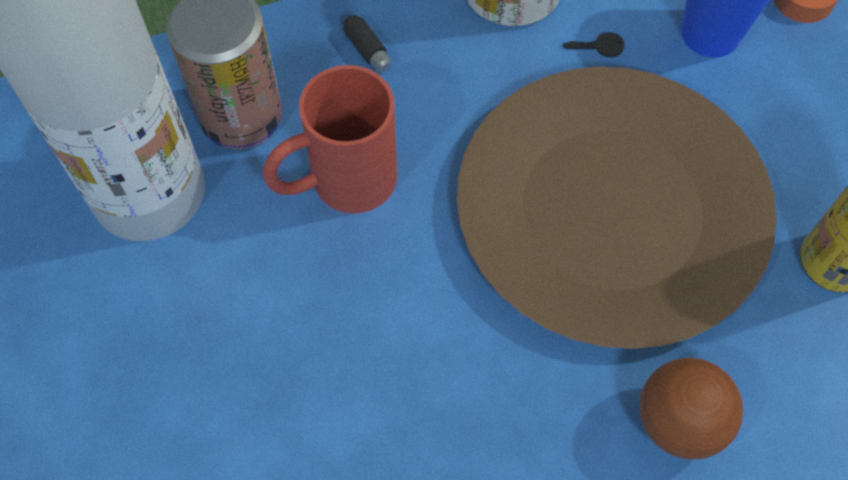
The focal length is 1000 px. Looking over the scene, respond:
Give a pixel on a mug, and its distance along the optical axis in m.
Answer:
[344,118], 0.758 m

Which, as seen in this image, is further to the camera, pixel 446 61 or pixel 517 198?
pixel 446 61

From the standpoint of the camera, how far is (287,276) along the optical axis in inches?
29.21

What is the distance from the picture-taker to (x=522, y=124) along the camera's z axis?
785 mm

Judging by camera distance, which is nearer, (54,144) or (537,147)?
(54,144)

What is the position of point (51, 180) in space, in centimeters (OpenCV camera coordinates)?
(-28.8, -4.6, 77.7)

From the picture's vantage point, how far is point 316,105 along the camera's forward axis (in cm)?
72.1

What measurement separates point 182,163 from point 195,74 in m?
0.063

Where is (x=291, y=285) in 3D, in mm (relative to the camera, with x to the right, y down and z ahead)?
(-98, 33, 739)

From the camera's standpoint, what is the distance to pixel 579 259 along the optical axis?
74.4 cm

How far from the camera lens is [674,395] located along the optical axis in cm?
63.9

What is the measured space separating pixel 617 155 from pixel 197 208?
12.86 inches

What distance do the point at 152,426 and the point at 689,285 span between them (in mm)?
394

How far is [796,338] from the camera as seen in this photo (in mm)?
722

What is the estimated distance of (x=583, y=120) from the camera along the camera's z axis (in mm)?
793

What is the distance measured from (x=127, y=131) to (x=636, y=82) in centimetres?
39.6

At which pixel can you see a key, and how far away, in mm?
(601,44), 830 mm

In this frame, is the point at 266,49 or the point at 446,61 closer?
the point at 266,49

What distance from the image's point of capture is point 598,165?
77.9cm
